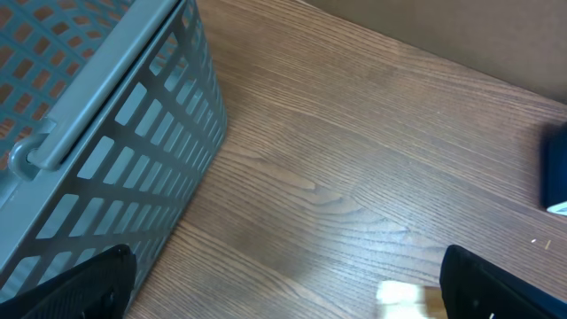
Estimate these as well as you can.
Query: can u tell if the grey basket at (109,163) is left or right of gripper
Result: left
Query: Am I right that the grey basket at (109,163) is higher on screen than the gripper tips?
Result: yes
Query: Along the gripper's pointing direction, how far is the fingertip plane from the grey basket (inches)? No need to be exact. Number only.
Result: 3
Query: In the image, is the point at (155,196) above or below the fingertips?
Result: above
